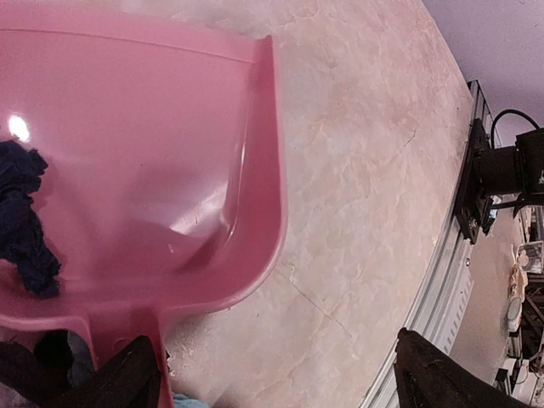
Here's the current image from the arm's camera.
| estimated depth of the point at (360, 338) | 19.5 cm. |
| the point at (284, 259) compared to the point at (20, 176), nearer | The point at (20, 176). |
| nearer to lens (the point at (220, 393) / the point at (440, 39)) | The point at (220, 393). |
